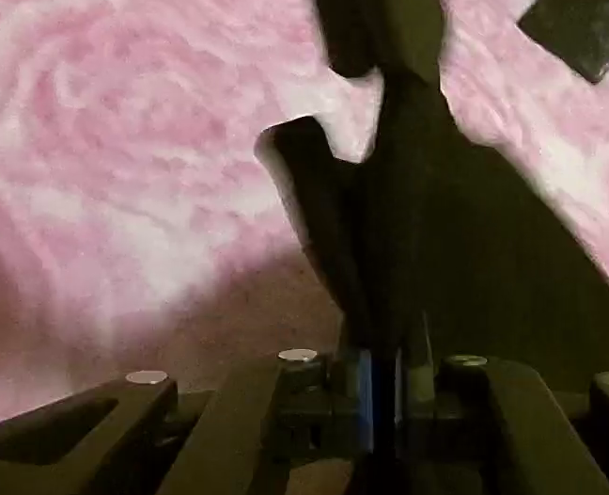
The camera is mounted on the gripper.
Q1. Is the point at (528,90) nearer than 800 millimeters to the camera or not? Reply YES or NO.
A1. YES

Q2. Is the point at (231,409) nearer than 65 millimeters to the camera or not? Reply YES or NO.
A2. NO

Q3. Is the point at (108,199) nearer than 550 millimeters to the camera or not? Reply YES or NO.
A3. YES

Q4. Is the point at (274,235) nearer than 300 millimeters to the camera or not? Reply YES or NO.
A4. YES

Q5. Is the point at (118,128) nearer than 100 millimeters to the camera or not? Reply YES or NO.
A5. NO

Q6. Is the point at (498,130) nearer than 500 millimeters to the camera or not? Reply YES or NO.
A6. YES

